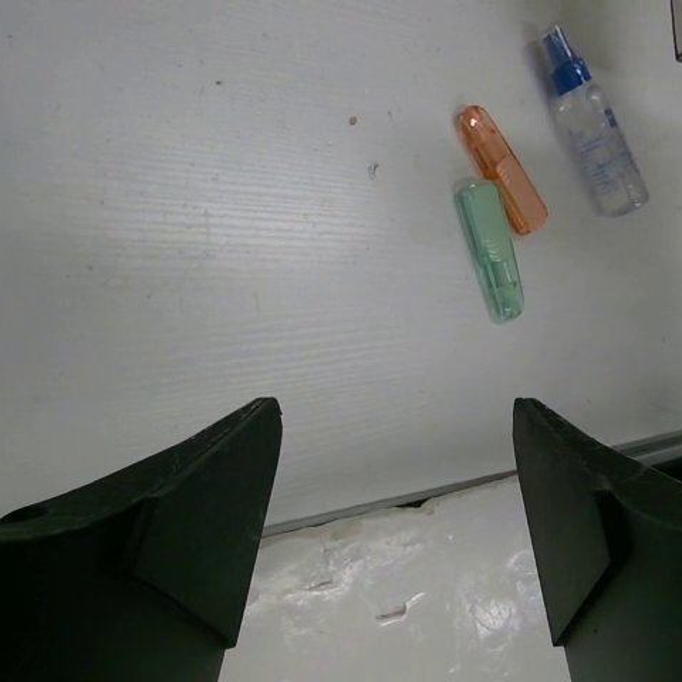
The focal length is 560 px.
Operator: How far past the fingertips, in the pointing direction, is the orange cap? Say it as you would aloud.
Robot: Two hundred twenty-one millimetres.
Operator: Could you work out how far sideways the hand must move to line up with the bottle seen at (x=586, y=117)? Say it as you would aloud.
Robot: Right: one hundred twenty-one millimetres.
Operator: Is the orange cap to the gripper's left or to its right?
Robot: Right.
